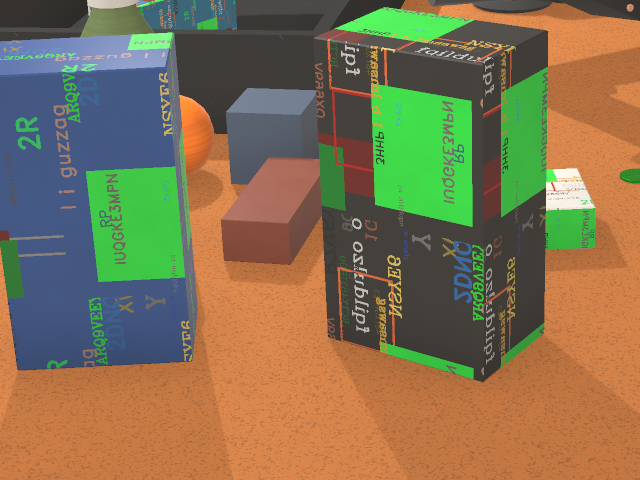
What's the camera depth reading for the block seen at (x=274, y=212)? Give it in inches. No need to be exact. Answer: Somewhere near 36 in.
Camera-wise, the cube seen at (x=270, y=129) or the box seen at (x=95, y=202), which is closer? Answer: The box is in front.
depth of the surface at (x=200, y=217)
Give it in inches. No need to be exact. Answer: I'd estimate 39 in.
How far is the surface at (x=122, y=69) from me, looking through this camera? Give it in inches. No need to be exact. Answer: Roughly 30 in from the viewpoint.
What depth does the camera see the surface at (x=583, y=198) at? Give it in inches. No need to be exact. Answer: 36 in from the camera.
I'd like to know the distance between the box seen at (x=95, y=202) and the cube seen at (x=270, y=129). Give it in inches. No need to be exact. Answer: About 10 in apart.
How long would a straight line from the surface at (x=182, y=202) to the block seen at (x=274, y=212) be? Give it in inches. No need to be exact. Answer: Straight line: 5 in.
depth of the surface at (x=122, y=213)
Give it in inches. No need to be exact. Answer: I'd say 31 in.
